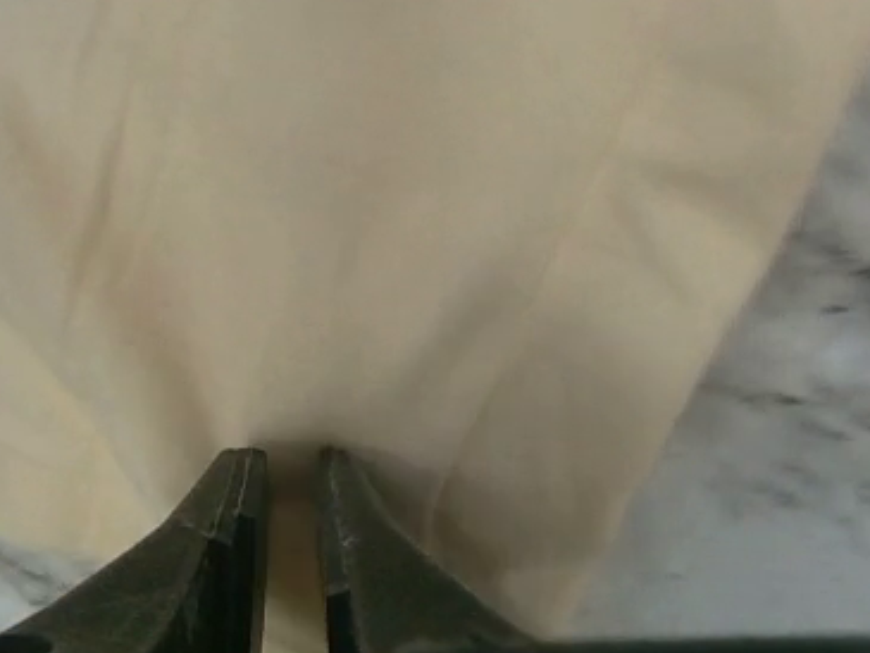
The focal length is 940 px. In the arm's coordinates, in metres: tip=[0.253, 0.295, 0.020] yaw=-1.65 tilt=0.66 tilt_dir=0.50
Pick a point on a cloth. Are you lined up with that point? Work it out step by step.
Cloth: pixel (110, 129)
Where the gripper would land if lowered straight down: (296, 473)
Gap right in the picture: about -0.028 m
Gap up in the picture: about 0.053 m
Picture right, in the arm's axes = (cos(yaw), sin(yaw)) = (cos(-1.65), sin(-1.65)) = (-0.079, -0.997)
Picture up, in the arm's axes = (-sin(yaw), cos(yaw)) = (0.997, -0.079)
Move = gap right * picture right + gap up * picture up = -0.028 * (-0.079, -0.997) + 0.053 * (0.997, -0.079) = (0.055, 0.024) m
Goal = tip + move = (0.253, 0.295) + (0.055, 0.024) = (0.308, 0.319) m
Distance to move = sqrt(0.055^2 + 0.024^2) = 0.060 m
Lined up (within 0.02 m)? 0.060 >= 0.02, so no
